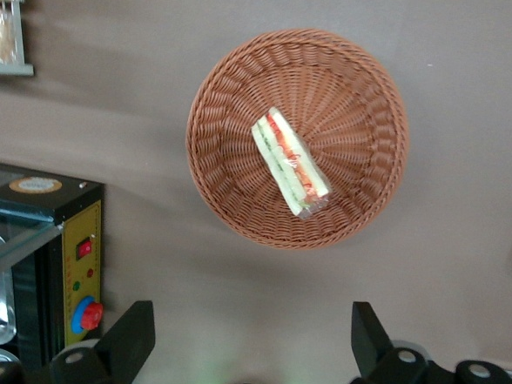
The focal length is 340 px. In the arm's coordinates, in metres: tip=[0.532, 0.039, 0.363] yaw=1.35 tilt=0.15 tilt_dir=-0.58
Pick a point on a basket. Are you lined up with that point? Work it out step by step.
Basket: at (348, 98)
Going straight down, the gripper lands at: (280, 175)
Error right in the picture ≈ 0.090 m
Error up in the picture ≈ 0.090 m
Picture right, in the arm's axes = (cos(yaw), sin(yaw)) = (cos(1.35), sin(1.35)) = (0.219, 0.976)
Picture up, in the arm's axes = (-sin(yaw), cos(yaw)) = (-0.976, 0.219)
Move = error right × picture right + error up × picture up = 0.090 × (0.219, 0.976) + 0.090 × (-0.976, 0.219) = (-0.068, 0.108) m
Goal = tip + move = (0.532, 0.039) + (-0.068, 0.108) = (0.464, 0.147) m
Distance to move = √((-0.068)² + 0.108²) = 0.128 m
Lined up (within 0.02 m)? 0.128 ≥ 0.02, so no
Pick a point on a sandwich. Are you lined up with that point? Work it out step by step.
Sandwich: at (291, 161)
Going straight down, the gripper lands at: (280, 175)
Error right in the picture ≈ 0.012 m
Error up in the picture ≈ 0.018 m
Picture right, in the arm's axes = (cos(yaw), sin(yaw)) = (cos(1.35), sin(1.35)) = (0.219, 0.976)
Picture up, in the arm's axes = (-sin(yaw), cos(yaw)) = (-0.976, 0.219)
Move = error right × picture right + error up × picture up = 0.012 × (0.219, 0.976) + 0.018 × (-0.976, 0.219) = (-0.015, 0.016) m
Goal = tip + move = (0.532, 0.039) + (-0.015, 0.016) = (0.517, 0.055) m
Distance to move = √((-0.015)² + 0.016²) = 0.022 m
Lined up (within 0.02 m)? 0.022 ≥ 0.02, so no
